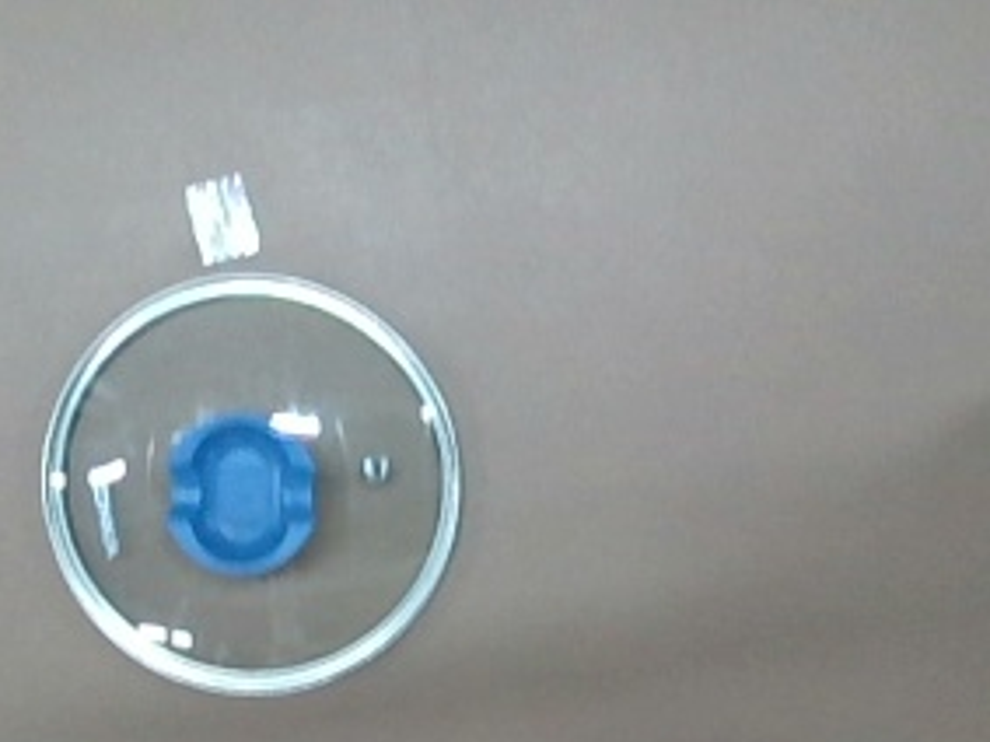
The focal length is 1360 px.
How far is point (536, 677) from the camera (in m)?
0.573
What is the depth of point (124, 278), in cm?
55.0
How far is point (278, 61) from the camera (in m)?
0.544
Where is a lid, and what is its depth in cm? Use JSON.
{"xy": [250, 446], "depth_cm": 50.6}
